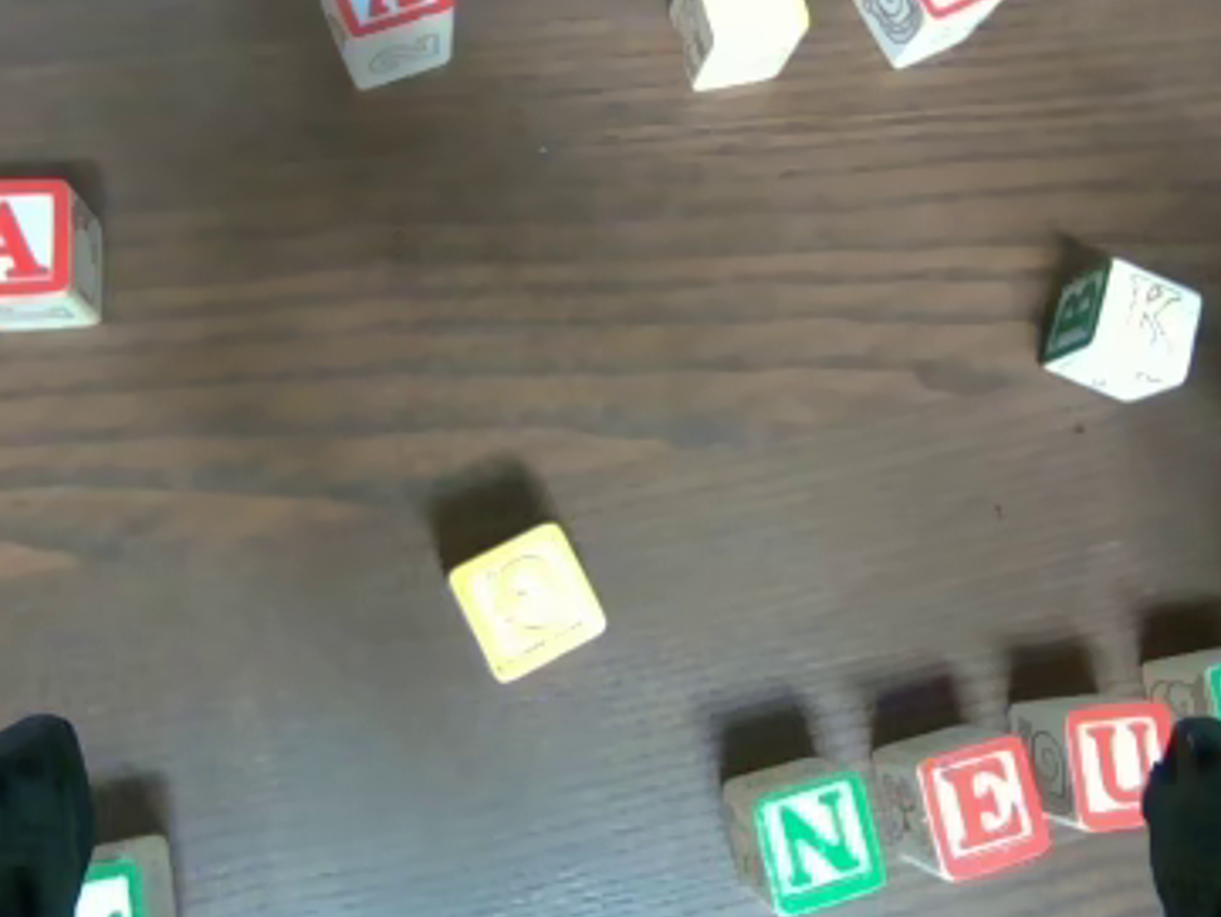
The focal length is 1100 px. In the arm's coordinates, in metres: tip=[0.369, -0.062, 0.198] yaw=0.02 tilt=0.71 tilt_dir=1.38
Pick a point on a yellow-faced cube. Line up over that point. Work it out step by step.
Yellow-faced cube: pixel (529, 607)
Spot straight below the gripper: (465, 700)
Error right in the picture ≈ 0.013 m
Error up in the picture ≈ 0.023 m
Picture right, in the arm's axes = (cos(yaw), sin(yaw)) = (cos(0.02), sin(0.02)) = (1.000, 0.020)
Picture up, in the arm's axes = (-sin(yaw), cos(yaw)) = (-0.020, 1.000)
Move = error right × picture right + error up × picture up = 0.013 × (1.000, 0.020) + 0.023 × (-0.020, 1.000) = (0.013, 0.023) m
Target = tip + move = (0.369, -0.062) + (0.013, 0.023) = (0.382, -0.039) m
Distance to move = √(0.013² + 0.023²) = 0.026 m
Lined up already (within 0.02 m)? 0.026 ≥ 0.02, so no
